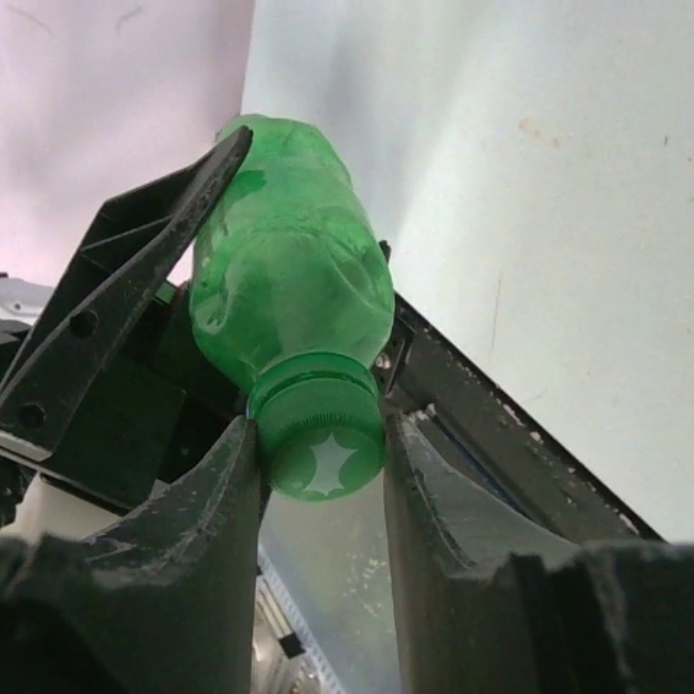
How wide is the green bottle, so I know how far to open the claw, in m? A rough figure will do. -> approximately 0.06 m
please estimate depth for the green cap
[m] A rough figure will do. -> approximately 0.14 m
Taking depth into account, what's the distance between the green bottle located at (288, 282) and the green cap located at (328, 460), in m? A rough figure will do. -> approximately 0.05 m
